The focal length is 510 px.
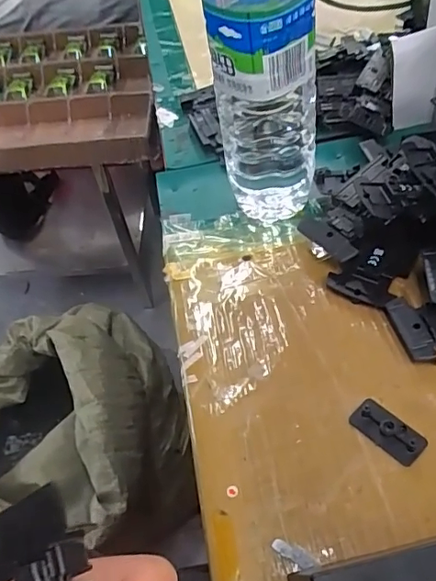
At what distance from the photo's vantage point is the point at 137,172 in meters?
1.492

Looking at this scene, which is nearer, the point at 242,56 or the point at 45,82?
the point at 242,56

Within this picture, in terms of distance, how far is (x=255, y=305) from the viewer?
34.4 centimetres

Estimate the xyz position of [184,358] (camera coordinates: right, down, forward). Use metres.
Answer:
(-0.021, 0.045, 0.328)

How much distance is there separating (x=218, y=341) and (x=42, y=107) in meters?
0.866

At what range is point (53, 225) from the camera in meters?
1.671

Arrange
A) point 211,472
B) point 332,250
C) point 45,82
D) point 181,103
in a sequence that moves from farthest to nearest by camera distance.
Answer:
point 45,82 → point 181,103 → point 332,250 → point 211,472

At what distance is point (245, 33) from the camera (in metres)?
0.287

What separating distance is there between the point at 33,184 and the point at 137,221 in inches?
12.32

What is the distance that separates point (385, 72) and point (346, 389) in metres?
0.294

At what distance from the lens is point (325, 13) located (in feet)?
1.816

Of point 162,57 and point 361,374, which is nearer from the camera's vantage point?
point 361,374

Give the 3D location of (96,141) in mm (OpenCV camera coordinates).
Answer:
(-210, -258, 930)

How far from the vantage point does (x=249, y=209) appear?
406mm

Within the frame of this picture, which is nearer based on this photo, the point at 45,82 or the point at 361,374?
the point at 361,374

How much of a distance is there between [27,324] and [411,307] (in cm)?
73.7

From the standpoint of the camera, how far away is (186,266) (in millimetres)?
376

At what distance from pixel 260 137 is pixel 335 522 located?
0.241 m

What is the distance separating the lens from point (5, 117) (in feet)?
3.433

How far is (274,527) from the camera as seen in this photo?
0.252 m

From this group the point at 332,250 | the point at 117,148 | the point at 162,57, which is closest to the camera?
the point at 332,250

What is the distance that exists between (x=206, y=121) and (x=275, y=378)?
0.859 ft

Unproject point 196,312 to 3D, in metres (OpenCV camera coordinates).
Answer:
(-0.014, 0.016, 0.349)
